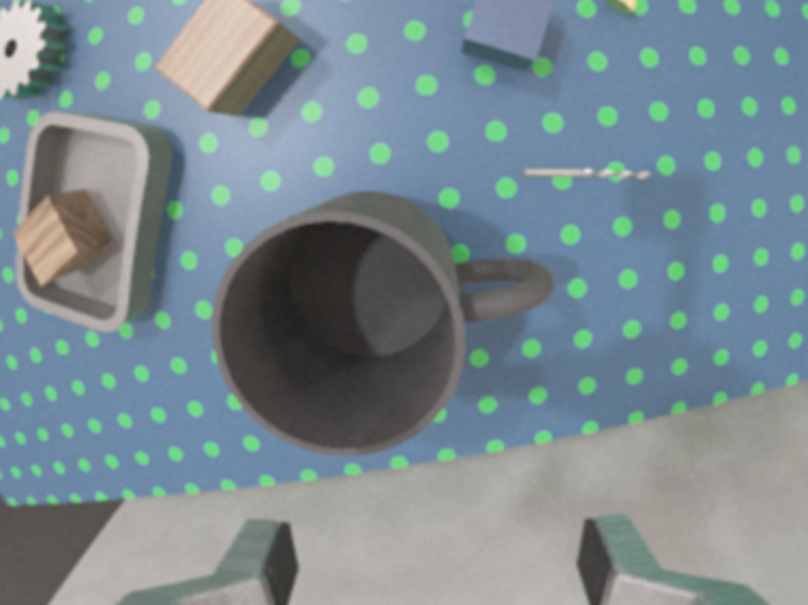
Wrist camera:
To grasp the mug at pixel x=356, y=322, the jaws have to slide left.
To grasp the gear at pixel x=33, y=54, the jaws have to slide left.
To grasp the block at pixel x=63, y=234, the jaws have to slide left.
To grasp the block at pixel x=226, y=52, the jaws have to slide left.
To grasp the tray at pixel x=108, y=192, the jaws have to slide left.
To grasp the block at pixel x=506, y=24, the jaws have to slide right.
